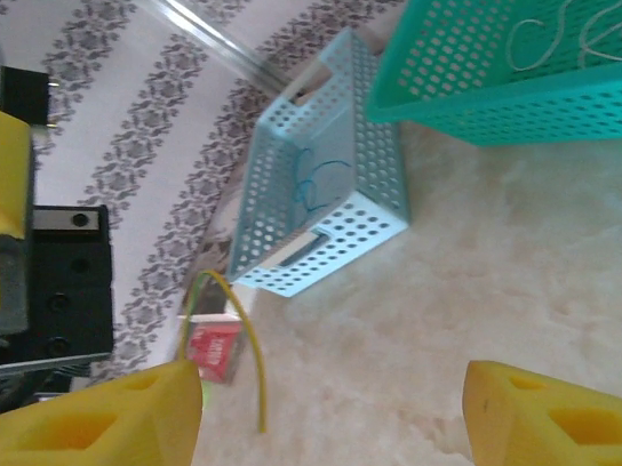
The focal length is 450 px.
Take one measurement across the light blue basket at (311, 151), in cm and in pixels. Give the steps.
Physical size ≈ 30.2 cm
Edge pixels: (310, 284), (357, 37)
Size in the image = √((357 - 310)² + (284 - 37)²) = 251 px
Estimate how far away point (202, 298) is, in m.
0.65
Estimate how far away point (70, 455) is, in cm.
5.8
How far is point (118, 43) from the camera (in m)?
0.72
